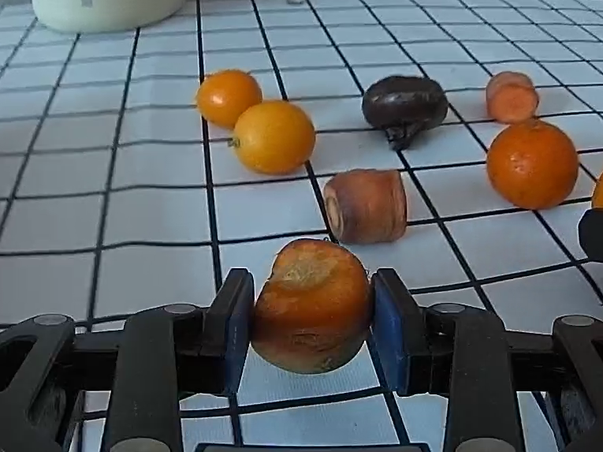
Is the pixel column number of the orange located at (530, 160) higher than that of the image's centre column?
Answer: yes
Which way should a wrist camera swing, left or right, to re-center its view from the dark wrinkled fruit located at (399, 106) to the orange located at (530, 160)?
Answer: right
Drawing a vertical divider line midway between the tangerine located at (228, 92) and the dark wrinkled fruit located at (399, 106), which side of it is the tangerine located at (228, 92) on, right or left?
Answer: left
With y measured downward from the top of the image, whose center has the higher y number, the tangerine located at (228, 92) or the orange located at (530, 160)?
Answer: the orange
